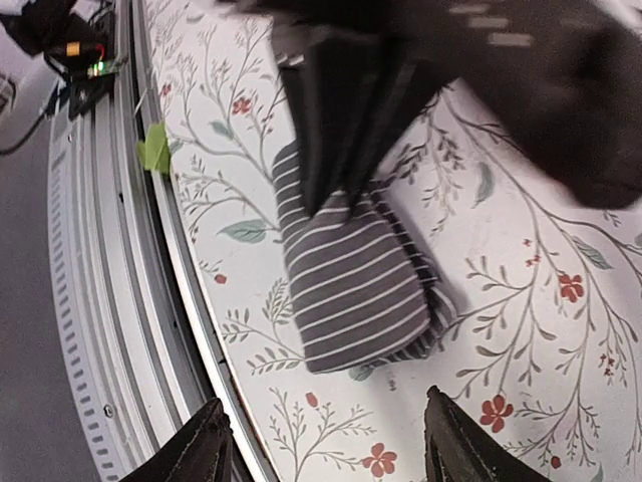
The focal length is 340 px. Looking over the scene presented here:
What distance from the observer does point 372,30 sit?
0.272ft

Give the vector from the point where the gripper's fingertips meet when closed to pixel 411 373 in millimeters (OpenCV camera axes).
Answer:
(42, 14, 62)

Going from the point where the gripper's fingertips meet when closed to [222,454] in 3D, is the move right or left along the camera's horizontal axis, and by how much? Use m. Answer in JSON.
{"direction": "left", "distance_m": 0.031}

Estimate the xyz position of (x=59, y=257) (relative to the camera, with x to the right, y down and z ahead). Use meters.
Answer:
(-0.244, 0.017, 0.252)

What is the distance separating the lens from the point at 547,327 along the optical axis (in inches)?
5.54

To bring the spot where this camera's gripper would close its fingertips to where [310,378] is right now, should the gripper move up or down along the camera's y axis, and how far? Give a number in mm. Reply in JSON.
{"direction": "down", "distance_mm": 20}

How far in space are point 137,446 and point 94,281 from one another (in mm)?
131

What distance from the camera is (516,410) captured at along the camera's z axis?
13.6 centimetres

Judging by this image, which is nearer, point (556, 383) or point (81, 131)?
point (556, 383)

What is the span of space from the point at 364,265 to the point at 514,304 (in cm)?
8.2

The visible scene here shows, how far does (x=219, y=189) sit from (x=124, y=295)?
10.6cm

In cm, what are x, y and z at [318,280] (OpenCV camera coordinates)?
(-0.2, 1.6, 13.4)

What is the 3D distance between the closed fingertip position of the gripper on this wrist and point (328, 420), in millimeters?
80

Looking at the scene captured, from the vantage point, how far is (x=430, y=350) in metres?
0.156

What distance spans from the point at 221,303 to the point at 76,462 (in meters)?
0.221

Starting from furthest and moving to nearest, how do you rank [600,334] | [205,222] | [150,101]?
[150,101], [205,222], [600,334]

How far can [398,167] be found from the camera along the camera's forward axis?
0.597 ft

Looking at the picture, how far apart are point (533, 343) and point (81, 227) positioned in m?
0.338

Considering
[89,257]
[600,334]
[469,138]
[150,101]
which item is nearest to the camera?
[600,334]

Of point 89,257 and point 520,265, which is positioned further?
point 89,257

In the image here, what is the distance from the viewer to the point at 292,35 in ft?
0.287

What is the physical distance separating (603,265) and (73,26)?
0.514 meters

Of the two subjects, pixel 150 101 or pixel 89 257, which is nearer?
pixel 89 257

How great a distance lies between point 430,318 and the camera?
0.518 ft

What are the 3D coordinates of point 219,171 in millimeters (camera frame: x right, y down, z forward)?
(-69, -45, 217)

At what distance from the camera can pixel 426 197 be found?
174 mm

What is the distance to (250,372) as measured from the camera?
179 mm
